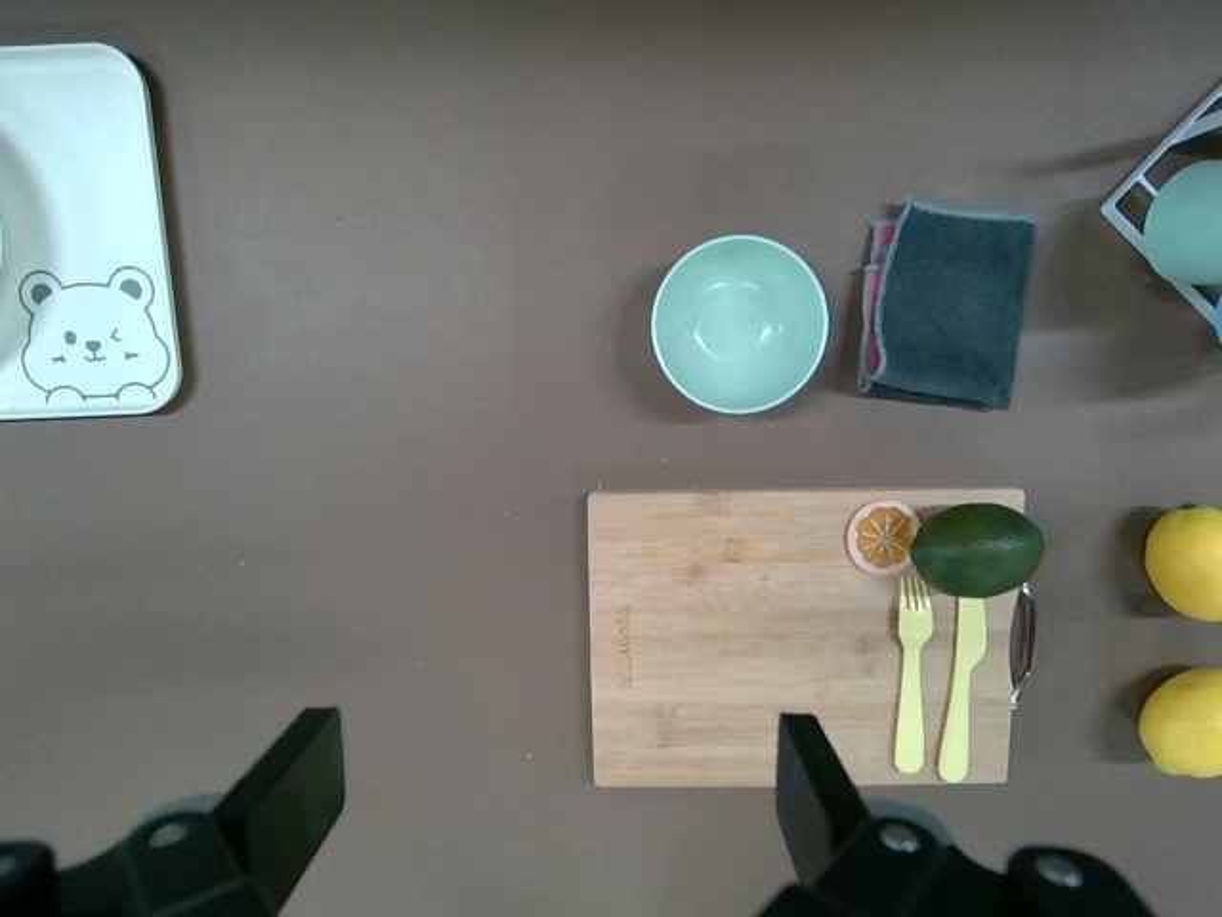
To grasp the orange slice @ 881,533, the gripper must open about 5 centimeters.
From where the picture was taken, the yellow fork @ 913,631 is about 56 centimeters away.
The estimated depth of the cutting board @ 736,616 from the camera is 57 centimeters.
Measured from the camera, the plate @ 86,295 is 56 centimeters away.
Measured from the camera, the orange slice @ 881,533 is 55 centimeters away.
